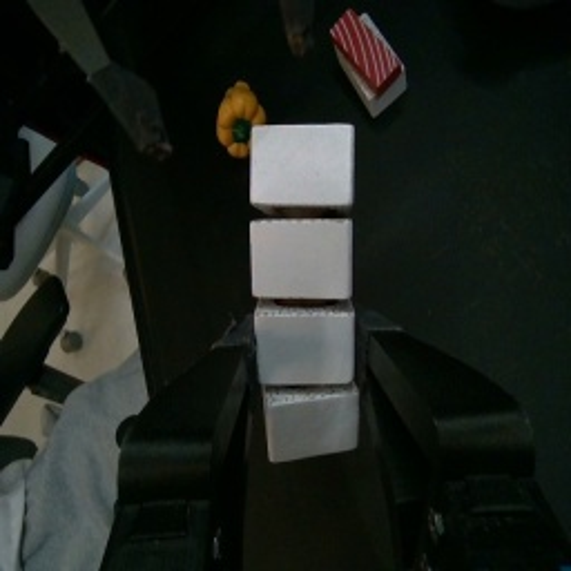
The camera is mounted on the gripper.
Input: What's the distance from my viewpoint to the sushi roll at <369, 56>? Write numbers in words.
Output: thirty-one centimetres
Input: What's the distance from my viewpoint to the surface at <371, 529>? Write numbers in words.
Output: twenty-four centimetres
Input: What's the distance from my viewpoint to the surface at <438, 61>? Write numbers in words.
Output: thirty-two centimetres
Input: What's the distance from my viewpoint to the surface at <440, 266>? Write numbers in words.
Output: twenty-seven centimetres
Input: What's the distance from my viewpoint to the surface at <418, 23>? Write numbers in words.
Output: thirty-four centimetres
